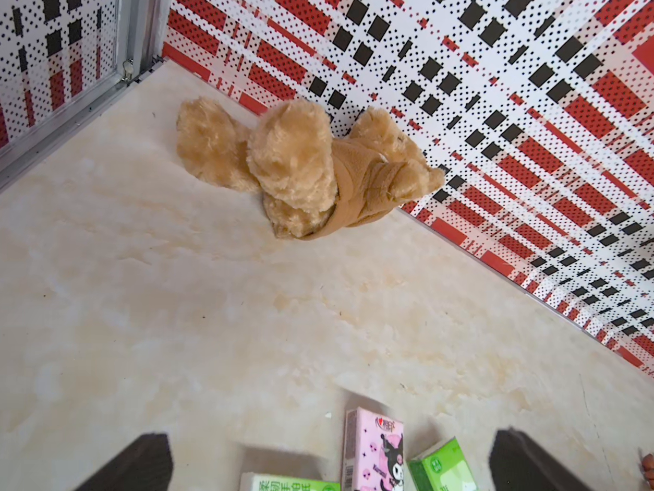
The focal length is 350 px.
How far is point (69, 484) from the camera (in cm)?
22.0
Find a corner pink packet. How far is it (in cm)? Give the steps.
Pixel: (374, 467)
Edge pixels: (343, 463), (405, 465)
Size in pixels = √((405 − 343)² + (465 − 463)²) = 62 px
Physical size ≈ 5.6 cm
Depth = focal length × physical size ÷ size in pixels = 350 × 5.6 ÷ 62 = 31.6 cm
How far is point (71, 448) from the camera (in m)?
0.229
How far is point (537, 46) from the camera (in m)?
0.401
